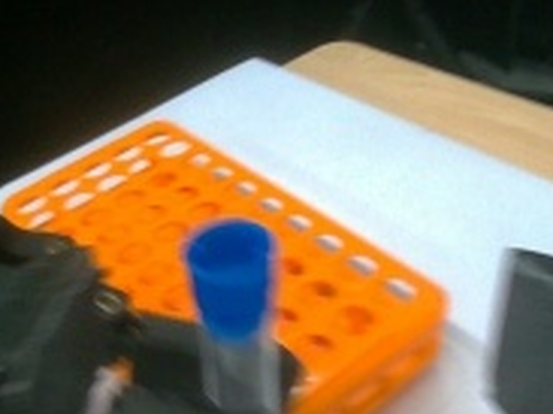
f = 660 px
Between the spot at pixel (110,43) and the spot at pixel (243,309), the lens is nearest to the spot at pixel (243,309).
Between the spot at pixel (37,37) and the tube at (240,336), the lens is nearest to the tube at (240,336).
Between the spot at pixel (149,255) and the spot at pixel (161,146), the lens is nearest to the spot at pixel (149,255).
Between the spot at pixel (55,125) and the spot at pixel (246,303), the lens is nearest to the spot at pixel (246,303).
